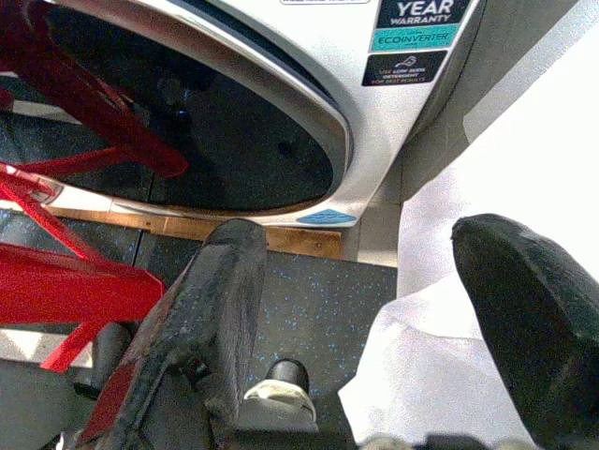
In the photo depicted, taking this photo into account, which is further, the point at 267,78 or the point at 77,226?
the point at 77,226

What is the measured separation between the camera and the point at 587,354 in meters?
0.057

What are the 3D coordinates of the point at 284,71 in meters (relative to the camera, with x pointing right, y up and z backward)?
(-0.011, 0.085, -0.207)

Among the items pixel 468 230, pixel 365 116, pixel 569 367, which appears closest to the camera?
pixel 569 367

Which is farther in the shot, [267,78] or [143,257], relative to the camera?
[143,257]

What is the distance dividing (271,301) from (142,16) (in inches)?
20.25

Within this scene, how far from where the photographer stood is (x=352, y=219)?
2.116 ft

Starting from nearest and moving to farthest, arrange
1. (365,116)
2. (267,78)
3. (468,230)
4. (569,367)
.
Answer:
(569,367)
(468,230)
(267,78)
(365,116)

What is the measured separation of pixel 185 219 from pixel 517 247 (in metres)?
0.698

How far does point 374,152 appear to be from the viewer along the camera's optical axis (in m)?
0.347

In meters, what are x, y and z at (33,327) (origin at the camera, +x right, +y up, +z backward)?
(-0.479, -0.182, -0.644)

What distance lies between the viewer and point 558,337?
0.062 metres

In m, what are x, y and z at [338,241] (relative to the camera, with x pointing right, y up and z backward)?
(0.067, -0.034, -0.713)

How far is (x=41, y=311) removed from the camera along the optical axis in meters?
0.423

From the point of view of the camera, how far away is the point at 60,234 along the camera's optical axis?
0.596 metres

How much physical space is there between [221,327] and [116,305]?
22.11 inches

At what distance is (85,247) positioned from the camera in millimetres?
589

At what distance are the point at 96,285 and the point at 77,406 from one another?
0.157 metres

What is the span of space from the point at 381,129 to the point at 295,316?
40.8 centimetres

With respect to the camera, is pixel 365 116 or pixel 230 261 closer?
pixel 230 261

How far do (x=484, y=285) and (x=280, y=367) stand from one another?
55.5cm

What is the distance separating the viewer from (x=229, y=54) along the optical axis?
0.196m

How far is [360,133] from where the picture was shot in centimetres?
30.7
